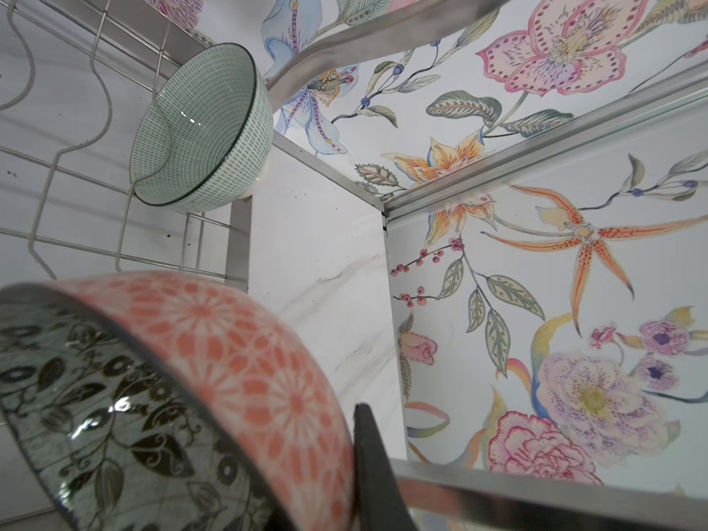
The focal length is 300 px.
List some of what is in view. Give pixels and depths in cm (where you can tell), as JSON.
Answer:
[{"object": "pink bowl", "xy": [217, 367]}, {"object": "celadon bowl", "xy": [198, 133], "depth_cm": 20.9}]

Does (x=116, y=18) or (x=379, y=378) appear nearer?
(x=116, y=18)

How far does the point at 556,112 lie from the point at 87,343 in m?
0.538

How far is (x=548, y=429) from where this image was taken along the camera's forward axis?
1.359 feet

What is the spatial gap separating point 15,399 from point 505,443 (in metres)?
0.510

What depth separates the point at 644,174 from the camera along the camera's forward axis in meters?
0.401

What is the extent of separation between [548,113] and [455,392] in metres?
0.408

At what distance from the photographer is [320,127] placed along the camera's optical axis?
1.380 feet

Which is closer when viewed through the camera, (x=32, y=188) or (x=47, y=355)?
(x=47, y=355)

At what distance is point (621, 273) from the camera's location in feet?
1.305

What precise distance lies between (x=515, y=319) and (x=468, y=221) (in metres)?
0.167

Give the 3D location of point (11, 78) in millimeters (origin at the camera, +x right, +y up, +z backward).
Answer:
(-219, 112, -169)

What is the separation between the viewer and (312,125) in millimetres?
414

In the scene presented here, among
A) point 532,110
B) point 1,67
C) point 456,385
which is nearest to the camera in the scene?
point 1,67

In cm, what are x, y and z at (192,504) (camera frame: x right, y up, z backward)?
(-6.1, -8.4, -11.2)

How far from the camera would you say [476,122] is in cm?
43.1

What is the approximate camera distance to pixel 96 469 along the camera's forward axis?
0.107m

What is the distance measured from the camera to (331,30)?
30.4 cm
